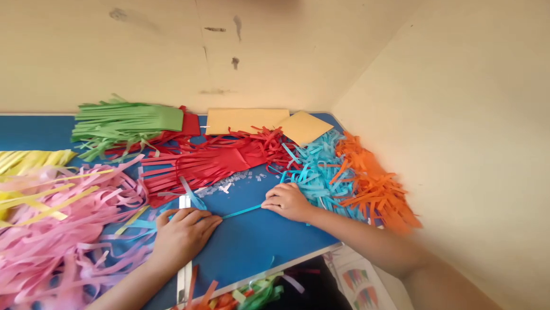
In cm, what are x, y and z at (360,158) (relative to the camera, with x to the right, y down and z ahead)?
(27.6, 1.4, 46.3)

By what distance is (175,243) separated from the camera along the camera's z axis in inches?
10.07

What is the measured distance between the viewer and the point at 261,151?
0.45 m

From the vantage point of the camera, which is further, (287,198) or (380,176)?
(380,176)

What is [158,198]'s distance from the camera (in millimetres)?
344

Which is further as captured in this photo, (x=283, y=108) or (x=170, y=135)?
(x=283, y=108)

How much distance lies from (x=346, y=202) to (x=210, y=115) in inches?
22.07

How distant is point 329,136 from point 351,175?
0.20m

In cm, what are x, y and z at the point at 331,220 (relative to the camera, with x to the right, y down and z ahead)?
(11.9, 18.3, 31.3)

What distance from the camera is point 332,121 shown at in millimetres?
629

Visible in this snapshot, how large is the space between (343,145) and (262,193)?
35.2 cm

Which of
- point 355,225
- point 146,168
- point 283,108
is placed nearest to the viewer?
point 355,225

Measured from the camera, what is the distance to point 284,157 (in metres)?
0.47

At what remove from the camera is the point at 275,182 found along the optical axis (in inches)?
16.66

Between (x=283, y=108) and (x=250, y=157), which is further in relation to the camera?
(x=283, y=108)

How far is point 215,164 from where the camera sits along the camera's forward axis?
1.362ft

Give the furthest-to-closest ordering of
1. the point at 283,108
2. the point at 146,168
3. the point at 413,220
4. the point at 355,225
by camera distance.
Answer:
the point at 283,108
the point at 413,220
the point at 146,168
the point at 355,225

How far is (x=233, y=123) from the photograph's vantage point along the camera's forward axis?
529 millimetres

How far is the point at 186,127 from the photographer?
472 millimetres

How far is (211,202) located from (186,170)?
126mm

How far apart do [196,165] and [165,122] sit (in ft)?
0.64

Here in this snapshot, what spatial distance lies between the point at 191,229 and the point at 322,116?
0.65 m

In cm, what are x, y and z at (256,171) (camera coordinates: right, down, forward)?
(-5.0, 6.2, 43.1)
